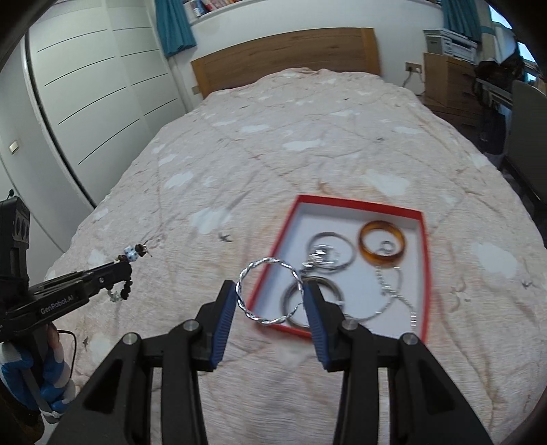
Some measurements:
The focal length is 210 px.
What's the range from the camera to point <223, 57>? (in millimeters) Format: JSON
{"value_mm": 1297}
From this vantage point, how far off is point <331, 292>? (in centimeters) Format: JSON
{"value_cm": 25.1}
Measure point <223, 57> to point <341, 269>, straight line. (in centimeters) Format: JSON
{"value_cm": 189.7}
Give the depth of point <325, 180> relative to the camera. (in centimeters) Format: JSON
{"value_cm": 39.6}
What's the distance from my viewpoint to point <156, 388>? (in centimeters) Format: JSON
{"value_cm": 20.0}
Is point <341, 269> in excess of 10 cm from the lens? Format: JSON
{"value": true}
